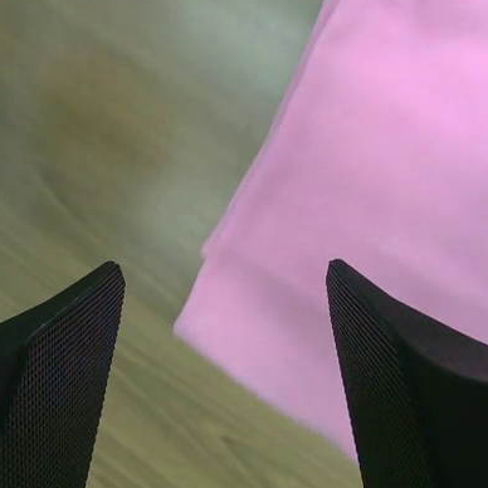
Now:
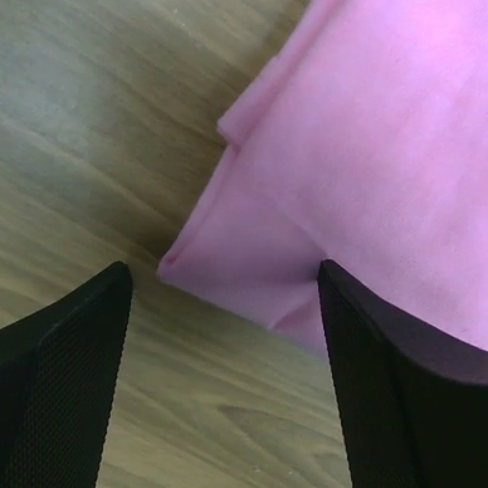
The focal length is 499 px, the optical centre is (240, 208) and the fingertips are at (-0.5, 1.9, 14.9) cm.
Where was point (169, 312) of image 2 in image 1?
[184, 362]
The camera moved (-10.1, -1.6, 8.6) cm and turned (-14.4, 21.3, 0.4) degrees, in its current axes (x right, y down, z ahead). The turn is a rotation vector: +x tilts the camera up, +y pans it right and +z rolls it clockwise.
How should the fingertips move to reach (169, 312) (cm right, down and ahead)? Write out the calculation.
In image 1: (184, 362)
Lens distortion: small
Without the rotation = (184, 362) rotated by (14.4, -21.3, -0.4) degrees = (-14, 242)
Parallax in x = -14 - 169 = -183 px
Pixels from centre = -14 - 240 = -254 px
Depth = (focal length * move right - pixels from centre * move ahead) / parallax = (499 * (-10.1) - (-254) * 8.6) / (-183) = (-5039.9 - (-2184.4)) / (-183) = -2855.5 / (-183) = 15.6 cm
Right of the camera = (x - centre x) * depth / focal length = (169 - 240) * 15.6 / 499 = -2.2 cm
Down from the camera = (y - centre y) * depth / focal length = (312 - 208) * 15.6 / 499 = 3.3 cm
From the fingertips = (right, down, depth) - fingertips = (-2.2, 3.3, 15.6) - (-0.5, 1.9, 14.9) = (-1.7, 1.4, 0.7) cm
Between the fingers? maybe
